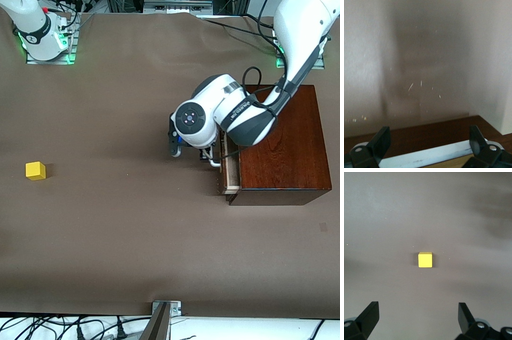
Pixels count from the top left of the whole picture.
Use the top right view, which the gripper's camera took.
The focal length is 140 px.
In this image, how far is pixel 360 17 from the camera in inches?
8.38

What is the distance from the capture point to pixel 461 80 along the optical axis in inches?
11.35

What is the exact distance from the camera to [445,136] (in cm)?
24.9

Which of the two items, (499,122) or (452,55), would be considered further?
(499,122)

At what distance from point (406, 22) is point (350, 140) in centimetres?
23.2

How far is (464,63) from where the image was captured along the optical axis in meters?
0.28

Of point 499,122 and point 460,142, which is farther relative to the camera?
point 499,122

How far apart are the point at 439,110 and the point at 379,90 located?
13.1cm

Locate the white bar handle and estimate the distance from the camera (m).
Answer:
(431,156), 0.206 m

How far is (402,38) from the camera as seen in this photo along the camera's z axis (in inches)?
9.31

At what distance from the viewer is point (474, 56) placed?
0.919 ft

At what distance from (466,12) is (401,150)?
10.59 inches

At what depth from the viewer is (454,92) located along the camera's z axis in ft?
0.96

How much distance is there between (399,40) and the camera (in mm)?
236

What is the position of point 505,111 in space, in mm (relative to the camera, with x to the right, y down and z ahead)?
(203, 73, 346)

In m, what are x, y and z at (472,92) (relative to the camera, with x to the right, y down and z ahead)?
(0.101, 0.020, 0.304)

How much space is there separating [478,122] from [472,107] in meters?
0.04

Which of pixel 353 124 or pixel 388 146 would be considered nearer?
pixel 388 146
